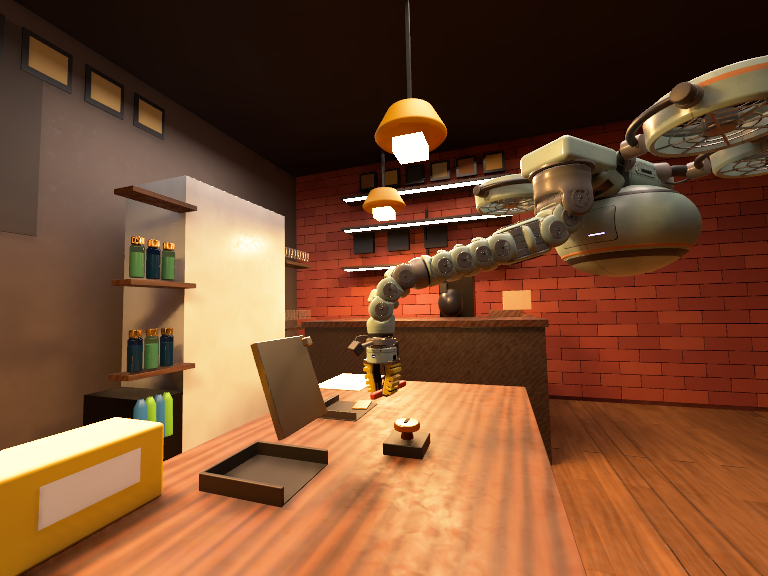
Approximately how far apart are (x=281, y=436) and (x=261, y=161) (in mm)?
4320

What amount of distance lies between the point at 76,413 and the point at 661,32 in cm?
493.5

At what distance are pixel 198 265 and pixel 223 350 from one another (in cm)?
63.9

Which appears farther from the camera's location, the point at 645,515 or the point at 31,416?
the point at 31,416

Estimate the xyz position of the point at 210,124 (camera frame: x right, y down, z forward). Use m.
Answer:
(-1.809, -1.704, 3.473)

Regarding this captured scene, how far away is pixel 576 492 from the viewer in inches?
72.98

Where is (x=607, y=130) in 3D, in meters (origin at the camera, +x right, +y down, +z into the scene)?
(2.433, -1.714, 3.626)

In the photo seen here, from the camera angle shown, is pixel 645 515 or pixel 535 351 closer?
pixel 645 515

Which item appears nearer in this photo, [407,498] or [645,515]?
[407,498]

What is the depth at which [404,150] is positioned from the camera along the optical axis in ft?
6.360

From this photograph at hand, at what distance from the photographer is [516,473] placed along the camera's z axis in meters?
0.647

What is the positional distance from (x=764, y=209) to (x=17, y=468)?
5.018 metres

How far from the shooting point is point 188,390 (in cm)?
214.8

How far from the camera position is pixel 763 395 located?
310.2cm

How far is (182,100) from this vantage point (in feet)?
10.079

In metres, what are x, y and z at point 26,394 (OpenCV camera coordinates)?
(-2.194, 0.654, 2.045)

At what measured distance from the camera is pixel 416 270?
761 mm

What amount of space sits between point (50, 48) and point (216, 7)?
1.156 metres

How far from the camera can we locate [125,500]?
53.3 cm

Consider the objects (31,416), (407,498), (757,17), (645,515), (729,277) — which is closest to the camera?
(407,498)

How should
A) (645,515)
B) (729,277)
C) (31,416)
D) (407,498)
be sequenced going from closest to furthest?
(407,498) < (645,515) < (31,416) < (729,277)

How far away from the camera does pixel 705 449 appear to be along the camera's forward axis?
2.356 m

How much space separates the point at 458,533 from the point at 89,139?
3.298 m
